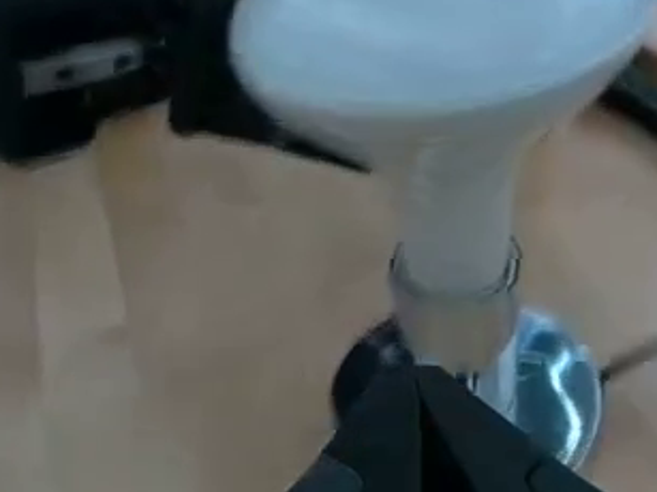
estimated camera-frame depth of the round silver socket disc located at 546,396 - 25.1 centimeters
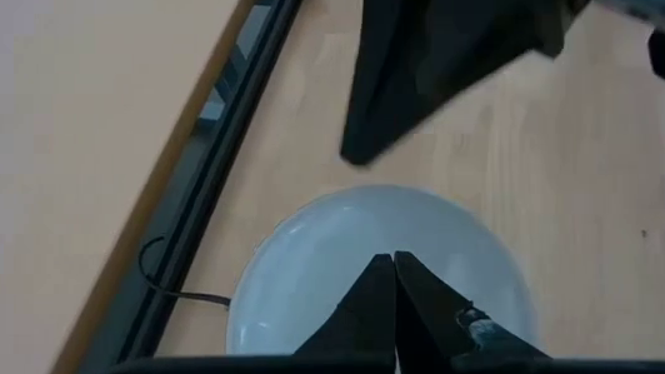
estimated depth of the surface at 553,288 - 26.0 centimeters
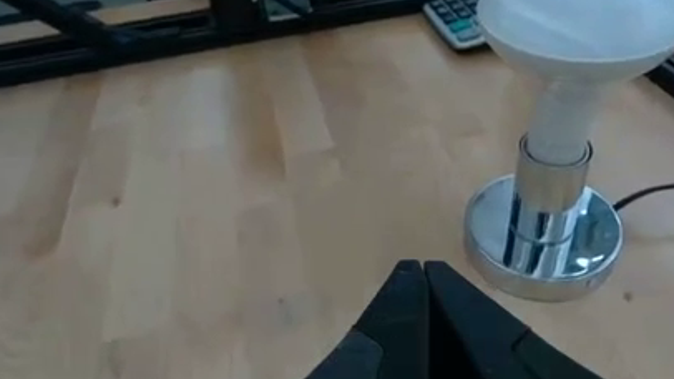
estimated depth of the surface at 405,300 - 8.5 centimeters
